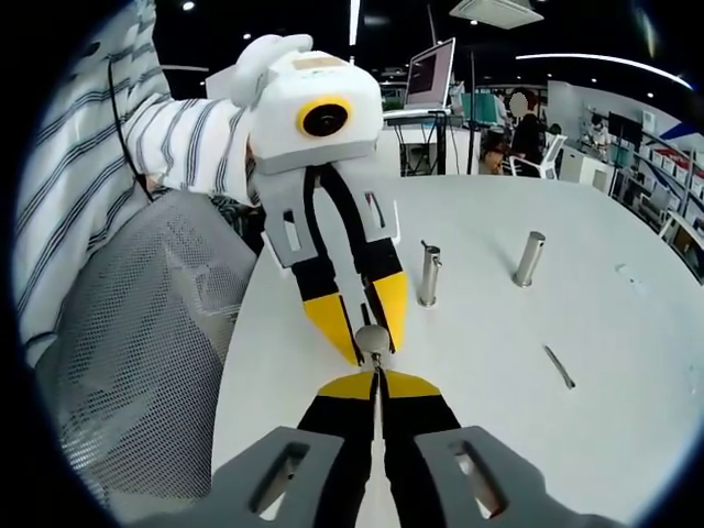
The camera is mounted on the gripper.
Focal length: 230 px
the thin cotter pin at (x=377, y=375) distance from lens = 11.1 centimetres
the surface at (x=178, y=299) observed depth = 19.8 centimetres
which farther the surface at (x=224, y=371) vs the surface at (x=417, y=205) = The surface at (x=417, y=205)
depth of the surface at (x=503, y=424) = 12.0 centimetres
